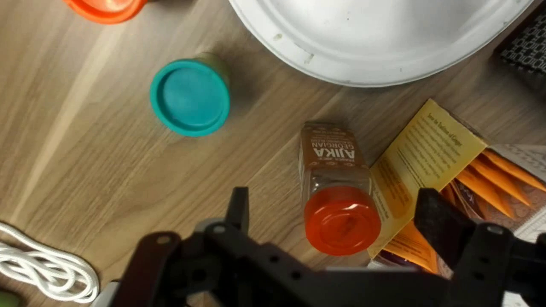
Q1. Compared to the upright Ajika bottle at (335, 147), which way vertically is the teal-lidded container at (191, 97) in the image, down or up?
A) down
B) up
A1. B)

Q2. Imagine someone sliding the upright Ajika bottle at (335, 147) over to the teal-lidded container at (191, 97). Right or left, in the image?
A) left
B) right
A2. A)

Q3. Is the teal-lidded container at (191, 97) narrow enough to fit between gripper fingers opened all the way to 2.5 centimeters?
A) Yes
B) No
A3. B)

